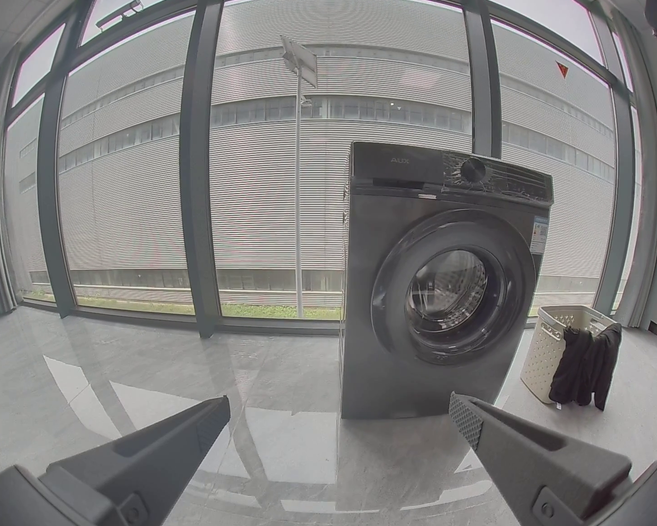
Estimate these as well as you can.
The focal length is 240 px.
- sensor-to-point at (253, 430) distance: 641 mm.
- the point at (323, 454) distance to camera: 565 mm.
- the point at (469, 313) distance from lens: 624 mm.
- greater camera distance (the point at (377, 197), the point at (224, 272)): The point at (224, 272).
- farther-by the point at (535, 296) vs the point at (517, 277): 714 mm.
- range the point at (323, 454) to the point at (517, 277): 771 mm.
